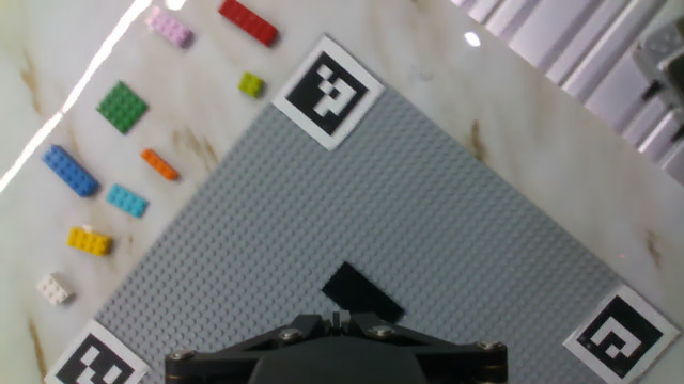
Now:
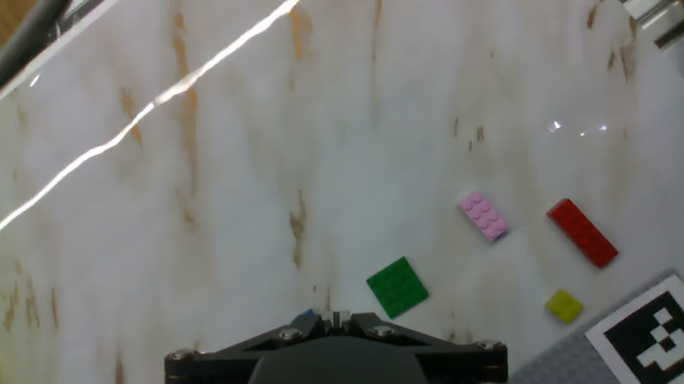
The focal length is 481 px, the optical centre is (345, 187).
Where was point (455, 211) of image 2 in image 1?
[150, 32]
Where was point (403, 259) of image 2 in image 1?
[118, 82]
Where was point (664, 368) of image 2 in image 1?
[338, 111]
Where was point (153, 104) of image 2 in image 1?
out of view
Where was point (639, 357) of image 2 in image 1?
[317, 108]
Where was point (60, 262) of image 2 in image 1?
out of view
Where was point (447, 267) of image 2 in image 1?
[156, 79]
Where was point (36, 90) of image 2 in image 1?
out of view
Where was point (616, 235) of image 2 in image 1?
[277, 17]
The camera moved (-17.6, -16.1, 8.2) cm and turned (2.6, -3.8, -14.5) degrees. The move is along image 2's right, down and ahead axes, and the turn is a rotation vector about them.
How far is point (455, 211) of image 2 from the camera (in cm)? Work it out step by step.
In image 1: (150, 32)
Lens distortion: small
With the camera's turn undone = (150, 32) rotated by (-2.6, 3.8, 14.5) degrees = (229, 20)
Shift in x = 229 - 455 = -226 px
Pixels from centre = 229 - 345 = -116 px
Depth = (focal length × move right - pixels from centre × move ahead) / shift = (481 × (-17.6) - (-116) × 8.2) / (-226) = (-8465.6 - (-951.2)) / (-226) = -7514.4 / (-226) = 33.2 cm
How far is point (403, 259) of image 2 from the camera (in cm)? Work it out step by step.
In image 1: (118, 82)
Lens distortion: small
With the camera's turn undone = (118, 82) rotated by (-2.6, 3.8, 14.5) degrees = (187, 59)
Shift in x = 187 - 403 = -216 px
Pixels from centre = 187 - 345 = -158 px
Depth = (focal length × move right - pixels from centre × move ahead) / shift = (481 × (-17.6) - (-158) × 8.2) / (-216) = (-8465.6 - (-1295.6)) / (-216) = -7170 / (-216) = 33.2 cm
